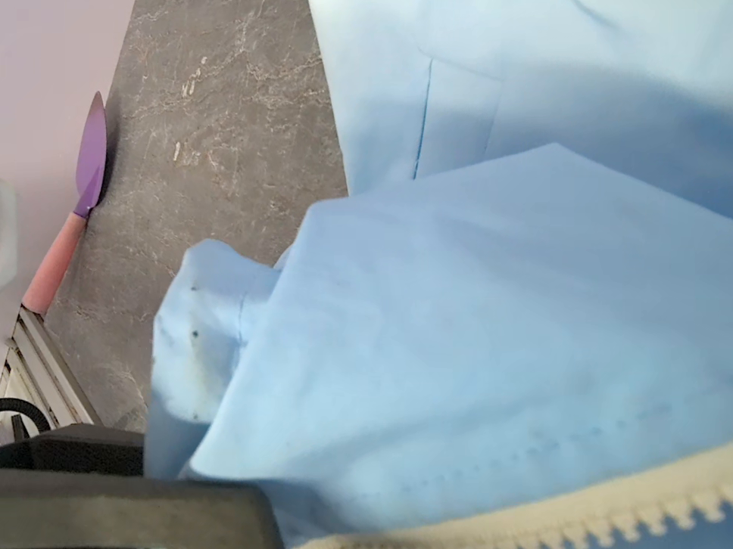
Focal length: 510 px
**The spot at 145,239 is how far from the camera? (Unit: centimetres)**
41.4 centimetres

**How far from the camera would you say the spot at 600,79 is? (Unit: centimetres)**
17.3 centimetres

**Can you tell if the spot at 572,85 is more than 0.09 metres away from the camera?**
yes

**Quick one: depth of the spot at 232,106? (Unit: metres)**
0.368 metres

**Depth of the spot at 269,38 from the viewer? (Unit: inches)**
13.9 inches

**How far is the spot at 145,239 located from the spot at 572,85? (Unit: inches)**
13.5 inches

